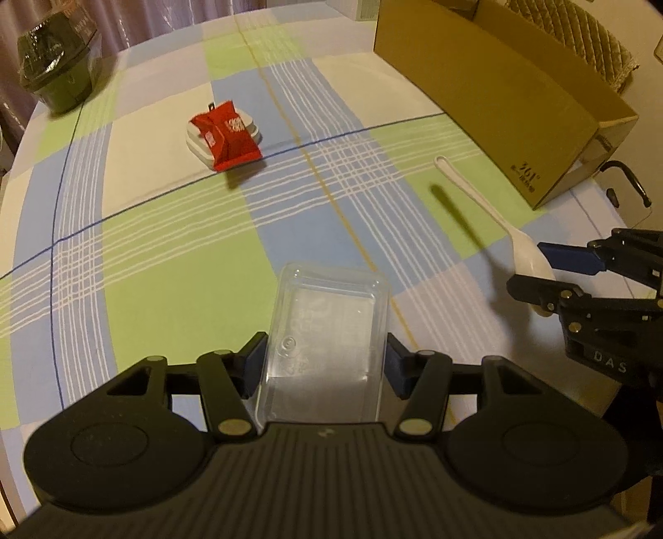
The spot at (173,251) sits 24 cm from the camera.
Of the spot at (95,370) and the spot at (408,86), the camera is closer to the spot at (95,370).
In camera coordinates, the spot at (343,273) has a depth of 18 cm.
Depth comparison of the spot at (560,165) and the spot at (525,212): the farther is the spot at (525,212).
